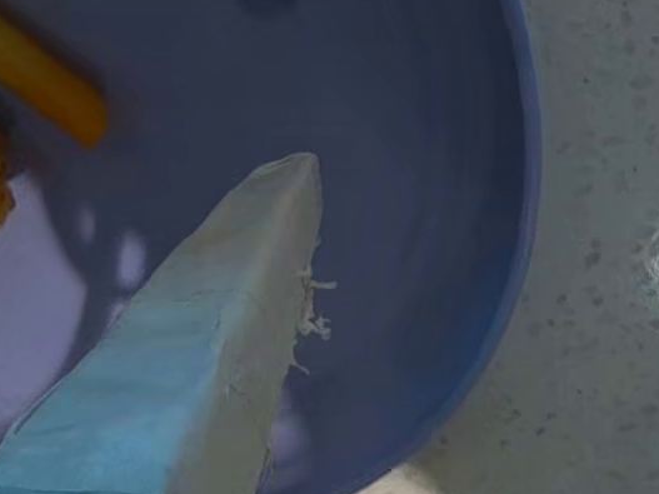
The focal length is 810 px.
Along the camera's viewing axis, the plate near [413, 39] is 14 cm out.
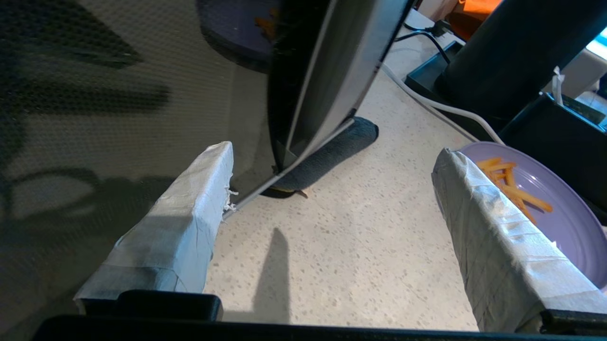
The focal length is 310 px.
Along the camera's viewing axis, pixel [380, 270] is 27 cm out.
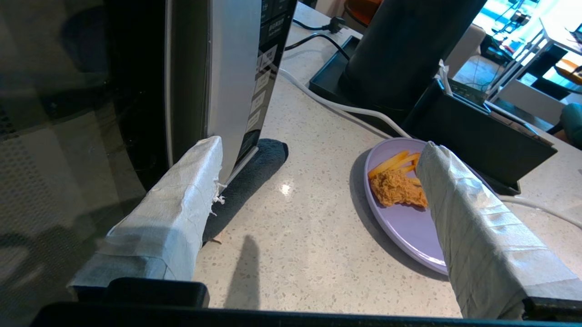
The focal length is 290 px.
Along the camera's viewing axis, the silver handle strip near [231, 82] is 12 cm out.
